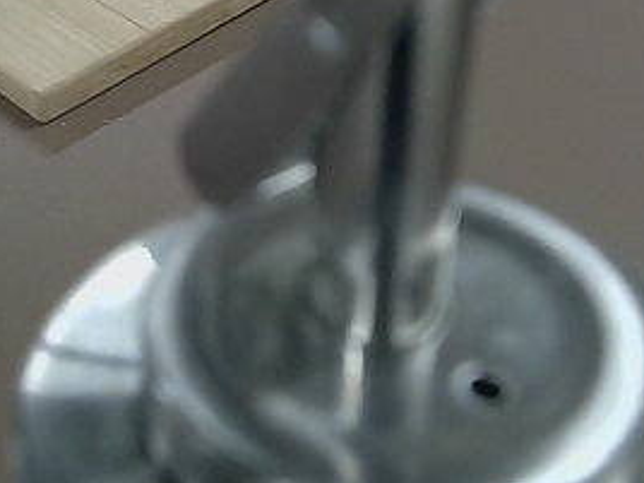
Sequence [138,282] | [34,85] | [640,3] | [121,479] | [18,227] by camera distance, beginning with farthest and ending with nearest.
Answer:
[640,3] → [34,85] → [18,227] → [138,282] → [121,479]

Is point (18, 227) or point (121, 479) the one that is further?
point (18, 227)

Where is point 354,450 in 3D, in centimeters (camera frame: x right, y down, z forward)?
(0.3, 2.2, 11.9)

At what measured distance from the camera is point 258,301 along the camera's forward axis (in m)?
0.135

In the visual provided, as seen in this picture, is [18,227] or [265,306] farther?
[18,227]

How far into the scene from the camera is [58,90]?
0.465 m

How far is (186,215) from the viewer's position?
0.423m

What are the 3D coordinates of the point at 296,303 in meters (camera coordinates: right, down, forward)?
(-0.003, 0.007, 0.135)

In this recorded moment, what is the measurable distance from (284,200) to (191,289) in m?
0.020

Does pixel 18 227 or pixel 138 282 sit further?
pixel 18 227

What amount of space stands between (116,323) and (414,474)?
0.048 m

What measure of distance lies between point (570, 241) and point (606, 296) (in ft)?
0.037

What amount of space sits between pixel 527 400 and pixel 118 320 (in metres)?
0.053

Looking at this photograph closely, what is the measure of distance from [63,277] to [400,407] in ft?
0.989

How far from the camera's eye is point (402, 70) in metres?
0.111

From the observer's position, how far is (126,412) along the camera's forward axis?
13.4cm

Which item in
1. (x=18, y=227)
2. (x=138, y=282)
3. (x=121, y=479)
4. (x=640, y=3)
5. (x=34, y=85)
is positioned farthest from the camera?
(x=640, y=3)

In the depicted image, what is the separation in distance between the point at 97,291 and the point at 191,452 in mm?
37

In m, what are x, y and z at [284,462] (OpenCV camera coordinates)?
(-0.004, 0.023, 0.118)

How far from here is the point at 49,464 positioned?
5.07 inches

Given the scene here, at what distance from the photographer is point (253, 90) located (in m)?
0.123

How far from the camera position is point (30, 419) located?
13.4 cm

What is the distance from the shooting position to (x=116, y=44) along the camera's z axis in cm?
48.4
